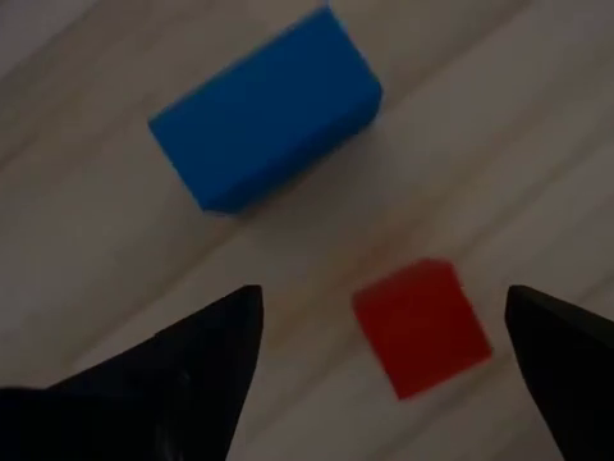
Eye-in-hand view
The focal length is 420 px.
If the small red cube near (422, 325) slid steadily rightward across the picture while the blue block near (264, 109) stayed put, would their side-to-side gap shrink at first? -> no
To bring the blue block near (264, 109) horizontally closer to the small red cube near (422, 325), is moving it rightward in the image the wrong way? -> no
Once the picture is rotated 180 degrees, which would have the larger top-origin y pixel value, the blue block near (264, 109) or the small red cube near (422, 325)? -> the blue block
